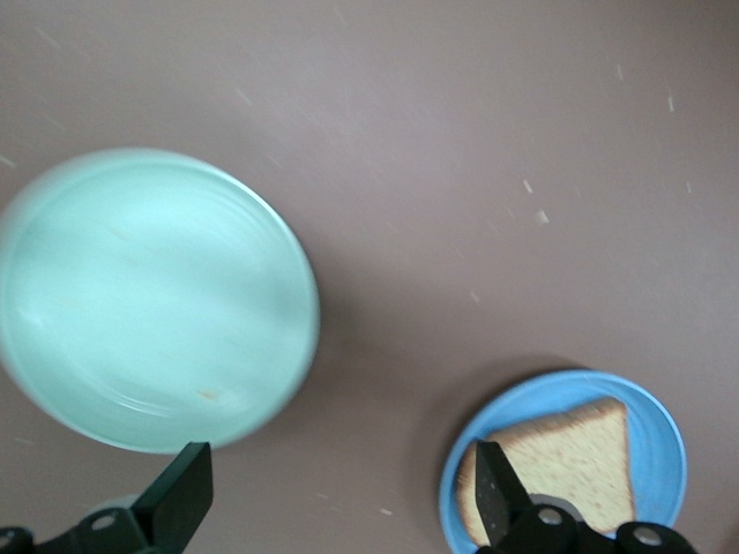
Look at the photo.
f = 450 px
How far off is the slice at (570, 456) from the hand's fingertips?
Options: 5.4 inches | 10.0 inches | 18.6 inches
10.0 inches
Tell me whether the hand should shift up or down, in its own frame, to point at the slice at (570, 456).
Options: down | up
down
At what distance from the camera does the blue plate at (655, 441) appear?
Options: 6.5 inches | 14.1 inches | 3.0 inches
14.1 inches
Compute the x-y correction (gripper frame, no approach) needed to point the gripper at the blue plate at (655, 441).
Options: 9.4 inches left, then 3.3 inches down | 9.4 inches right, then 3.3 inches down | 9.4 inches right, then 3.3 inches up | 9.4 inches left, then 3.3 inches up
9.4 inches right, then 3.3 inches down
